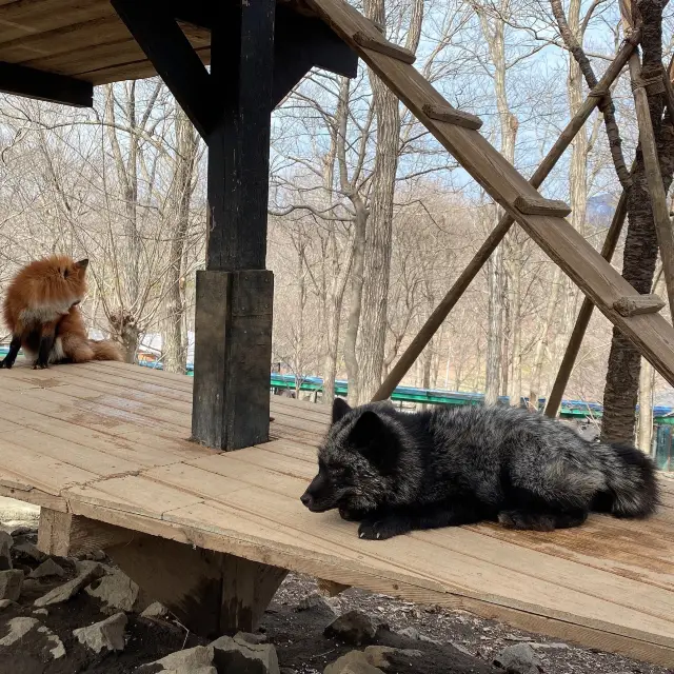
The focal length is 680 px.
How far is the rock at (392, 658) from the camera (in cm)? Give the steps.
Opposite edges: (364, 650), (421, 657)
Physical size ~ 31.3 cm
Apparent size = sqrt((421 - 364)**2 + (657 - 650)**2) = 57 px
Distance from the camera = focal length * physical size / apparent size = 680 * 31.3 / 57 = 373.4 cm
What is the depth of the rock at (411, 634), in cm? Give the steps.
Opposite edges: (400, 629), (420, 638)
Physical size ~ 13.9 cm
Apparent size = sqrt((420 - 400)**2 + (638 - 629)**2) = 22 px
Distance from the camera = focal length * physical size / apparent size = 680 * 13.9 / 22 = 429.6 cm
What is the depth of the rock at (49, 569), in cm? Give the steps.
Opposite edges: (28, 575), (65, 572)
Physical size ~ 24.2 cm
Apparent size = sqrt((65 - 28)**2 + (575 - 572)**2) = 37 px
Distance from the camera = focal length * physical size / apparent size = 680 * 24.2 / 37 = 444.8 cm
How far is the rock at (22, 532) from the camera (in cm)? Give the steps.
Opposite edges: (9, 532), (38, 529)
Physical size ~ 23.3 cm
Apparent size = sqrt((38 - 9)**2 + (532 - 529)**2) = 29 px
Distance from the camera = focal length * physical size / apparent size = 680 * 23.3 / 29 = 546.3 cm
